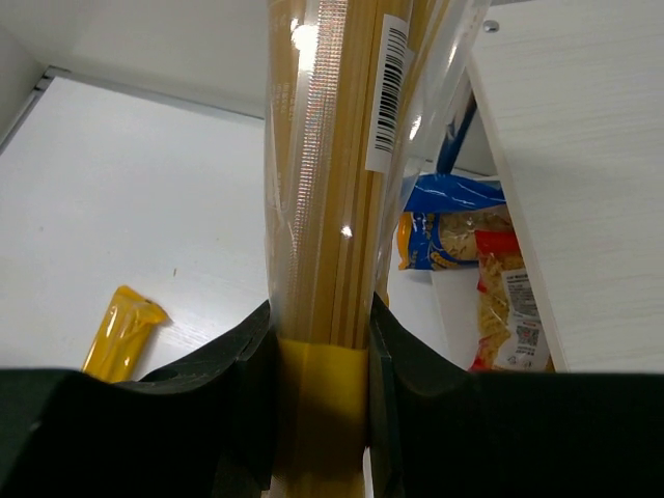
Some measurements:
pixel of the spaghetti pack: (327, 144)
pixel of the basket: Basket not found
